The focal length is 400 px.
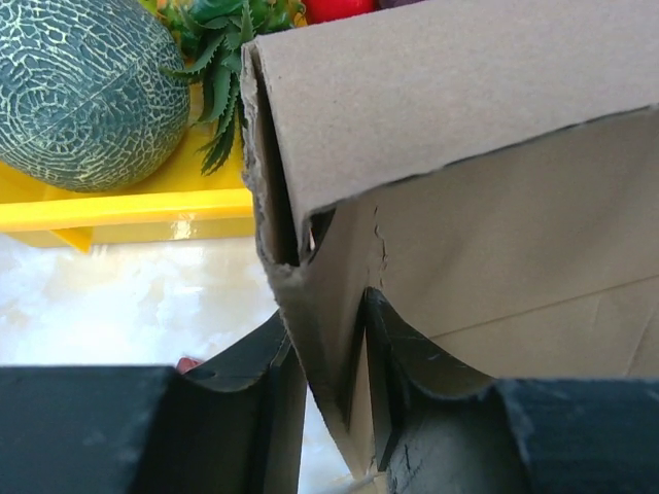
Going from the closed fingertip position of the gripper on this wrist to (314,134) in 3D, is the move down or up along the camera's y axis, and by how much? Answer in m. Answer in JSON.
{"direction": "up", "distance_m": 0.042}

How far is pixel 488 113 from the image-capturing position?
3.28 inches

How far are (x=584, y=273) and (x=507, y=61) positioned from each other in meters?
0.17

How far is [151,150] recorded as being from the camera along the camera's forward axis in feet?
0.76

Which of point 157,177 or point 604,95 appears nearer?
point 604,95

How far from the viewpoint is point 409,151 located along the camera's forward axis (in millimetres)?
78

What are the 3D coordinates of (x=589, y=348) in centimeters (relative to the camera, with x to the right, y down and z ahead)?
(14.1, 5.6, 22.1)

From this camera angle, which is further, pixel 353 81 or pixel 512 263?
pixel 512 263

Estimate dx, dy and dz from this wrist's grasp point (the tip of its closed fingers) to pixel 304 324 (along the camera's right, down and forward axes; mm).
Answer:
(-7, -4, -71)

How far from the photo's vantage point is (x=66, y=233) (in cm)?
22.9

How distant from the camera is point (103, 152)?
0.695 ft

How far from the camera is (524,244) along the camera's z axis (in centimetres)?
19.3

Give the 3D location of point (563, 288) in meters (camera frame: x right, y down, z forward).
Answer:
(0.127, 0.023, 0.222)

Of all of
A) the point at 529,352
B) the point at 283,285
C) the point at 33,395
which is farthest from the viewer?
the point at 529,352

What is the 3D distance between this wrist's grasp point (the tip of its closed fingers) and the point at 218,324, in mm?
117

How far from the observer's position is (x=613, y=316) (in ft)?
0.74

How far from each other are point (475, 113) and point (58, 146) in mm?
207

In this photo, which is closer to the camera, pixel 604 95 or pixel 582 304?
pixel 604 95

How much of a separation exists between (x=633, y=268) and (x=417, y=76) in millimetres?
203

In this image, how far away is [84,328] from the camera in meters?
0.24

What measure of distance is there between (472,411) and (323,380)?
6.0cm

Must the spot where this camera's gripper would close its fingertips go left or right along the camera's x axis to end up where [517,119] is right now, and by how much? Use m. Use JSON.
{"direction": "right", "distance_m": 0.036}

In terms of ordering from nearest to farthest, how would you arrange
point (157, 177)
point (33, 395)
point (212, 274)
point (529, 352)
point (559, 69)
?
point (33, 395), point (559, 69), point (529, 352), point (212, 274), point (157, 177)

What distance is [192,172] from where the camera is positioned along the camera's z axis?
0.919 feet

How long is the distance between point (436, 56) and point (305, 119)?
0.04 meters

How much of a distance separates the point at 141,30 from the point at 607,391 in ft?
0.82

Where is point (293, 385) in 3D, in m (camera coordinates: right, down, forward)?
(-0.010, 0.034, 0.098)
